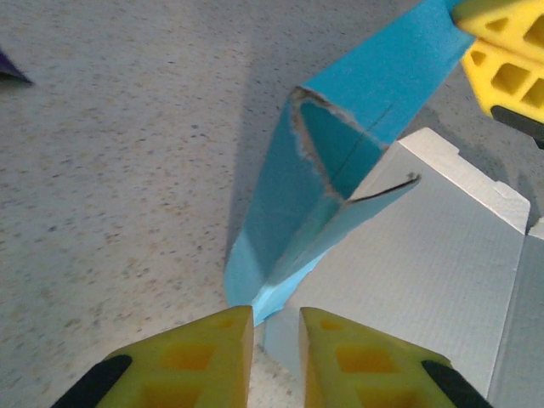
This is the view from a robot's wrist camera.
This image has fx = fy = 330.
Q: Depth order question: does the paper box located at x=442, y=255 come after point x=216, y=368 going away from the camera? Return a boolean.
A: true
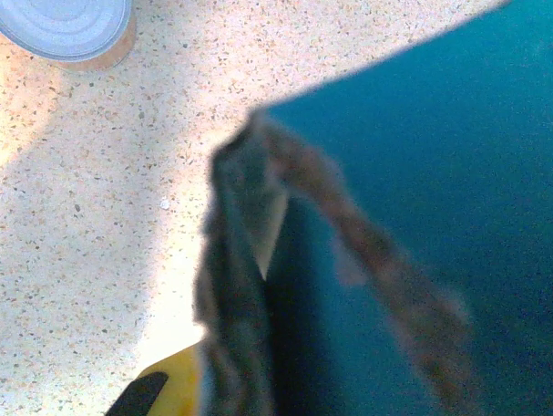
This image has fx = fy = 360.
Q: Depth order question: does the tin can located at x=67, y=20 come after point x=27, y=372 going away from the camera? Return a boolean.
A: false
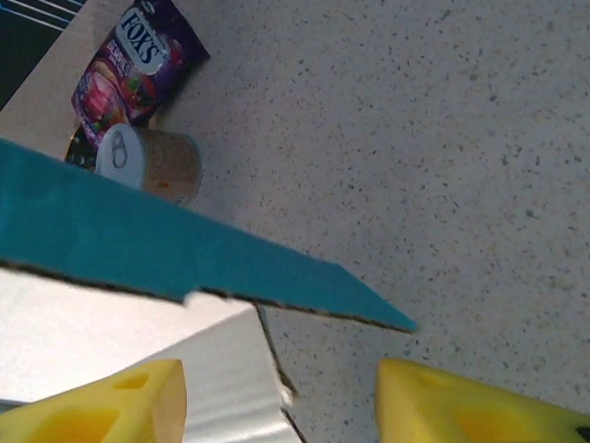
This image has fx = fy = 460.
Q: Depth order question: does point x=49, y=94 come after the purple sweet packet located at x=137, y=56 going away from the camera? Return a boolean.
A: true
